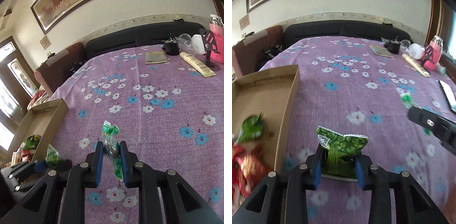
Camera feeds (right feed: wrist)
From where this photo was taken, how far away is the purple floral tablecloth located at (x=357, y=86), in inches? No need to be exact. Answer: I'd estimate 8 in.
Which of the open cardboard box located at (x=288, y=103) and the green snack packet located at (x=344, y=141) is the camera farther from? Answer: The open cardboard box, by depth.
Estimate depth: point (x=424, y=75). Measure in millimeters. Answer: It's 287 mm away.
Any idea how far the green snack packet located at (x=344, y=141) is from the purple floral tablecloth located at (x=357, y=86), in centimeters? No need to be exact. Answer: 14 cm or so.
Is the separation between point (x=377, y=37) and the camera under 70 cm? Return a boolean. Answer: false
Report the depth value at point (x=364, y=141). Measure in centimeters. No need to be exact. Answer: 9 cm.
